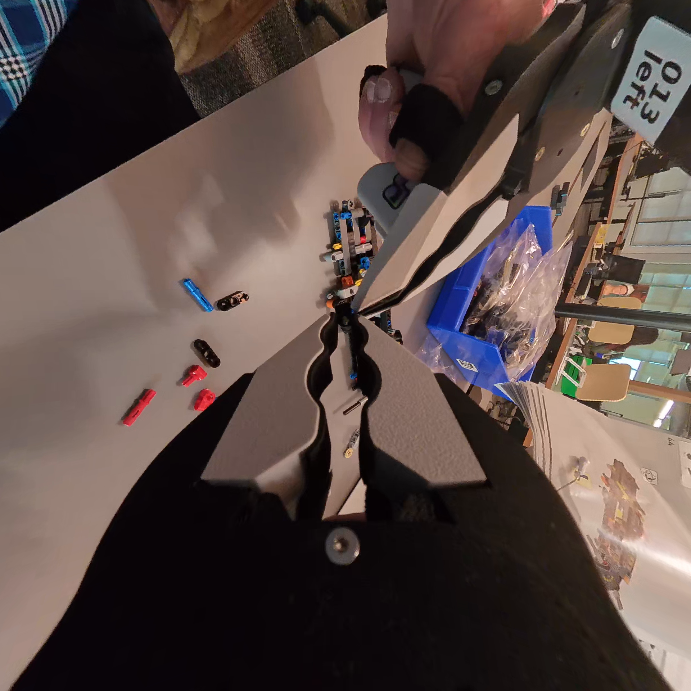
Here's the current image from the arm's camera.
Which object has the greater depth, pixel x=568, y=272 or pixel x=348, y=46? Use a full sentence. Looking at pixel x=568, y=272 and pixel x=348, y=46, the one further back is pixel x=568, y=272.
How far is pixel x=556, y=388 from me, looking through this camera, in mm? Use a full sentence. From where the picture was taken, pixel x=556, y=388 is about 1995 millimetres away.
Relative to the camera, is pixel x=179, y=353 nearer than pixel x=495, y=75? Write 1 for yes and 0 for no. 0
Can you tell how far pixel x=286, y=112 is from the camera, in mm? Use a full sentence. The distance between the lens and pixel x=286, y=112 is 205 millimetres.
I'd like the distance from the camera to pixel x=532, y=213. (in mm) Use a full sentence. The range from the camera to pixel x=532, y=213 is 400 millimetres.
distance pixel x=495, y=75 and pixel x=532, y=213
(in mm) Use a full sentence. The 3D distance between pixel x=495, y=75 and pixel x=532, y=213 comes to 365 millimetres.
